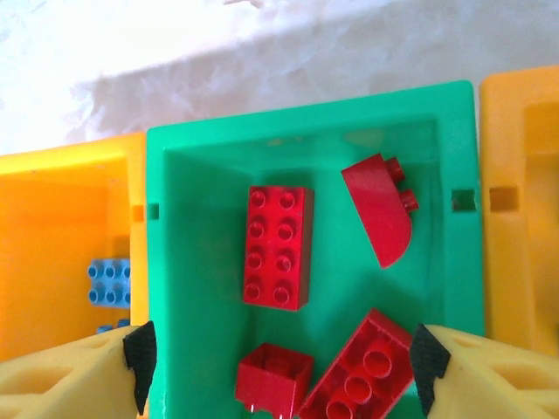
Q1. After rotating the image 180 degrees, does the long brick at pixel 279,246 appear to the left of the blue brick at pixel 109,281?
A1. yes

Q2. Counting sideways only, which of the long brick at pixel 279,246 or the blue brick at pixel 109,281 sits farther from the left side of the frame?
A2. the long brick

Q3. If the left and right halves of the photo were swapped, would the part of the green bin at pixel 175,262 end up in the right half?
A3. yes

